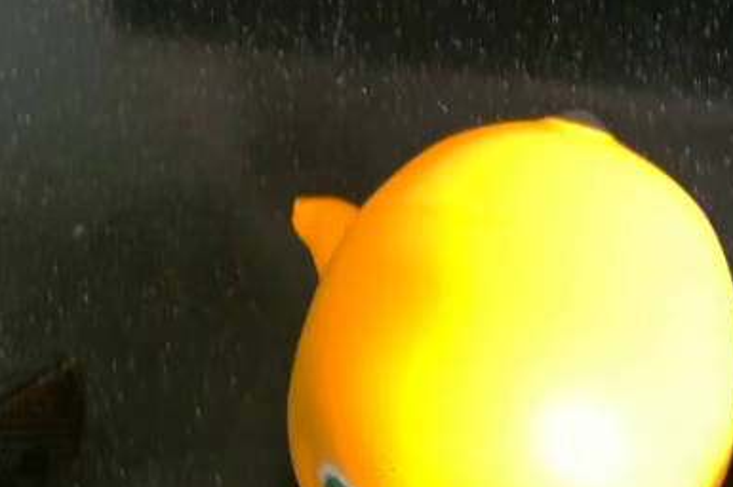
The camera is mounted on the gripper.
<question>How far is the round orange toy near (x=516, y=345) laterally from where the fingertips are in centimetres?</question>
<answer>2.0 right</answer>
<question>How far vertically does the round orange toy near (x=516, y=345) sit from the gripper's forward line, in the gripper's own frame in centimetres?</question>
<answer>3.1 up</answer>
